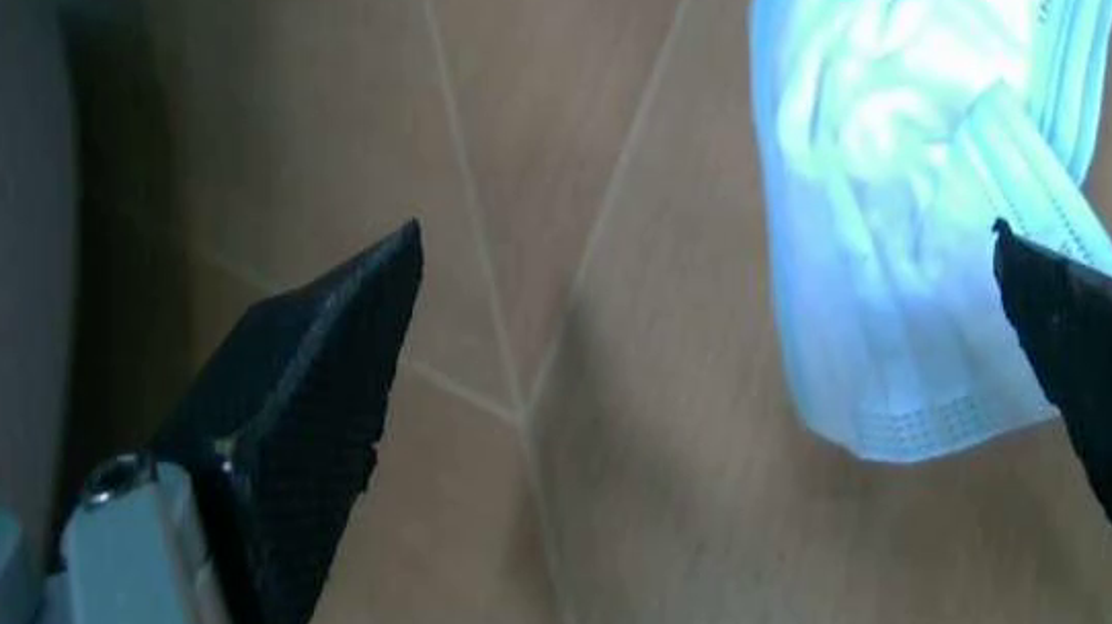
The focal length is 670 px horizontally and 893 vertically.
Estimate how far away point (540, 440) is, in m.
0.18
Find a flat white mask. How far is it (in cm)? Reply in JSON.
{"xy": [948, 109], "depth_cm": 17.2}
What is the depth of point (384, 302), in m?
0.10
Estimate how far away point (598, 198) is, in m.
0.21
